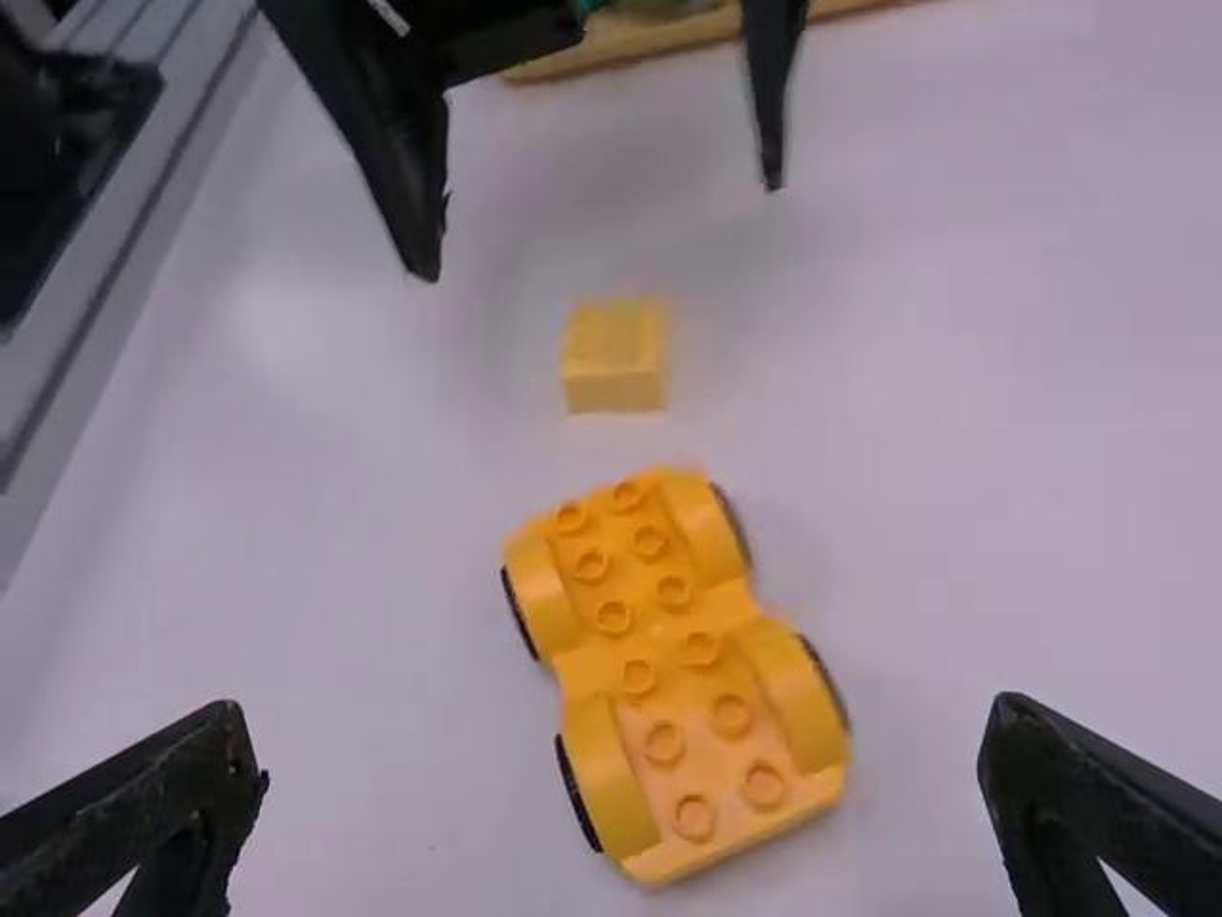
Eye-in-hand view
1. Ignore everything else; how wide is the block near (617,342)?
about 3.4 centimetres
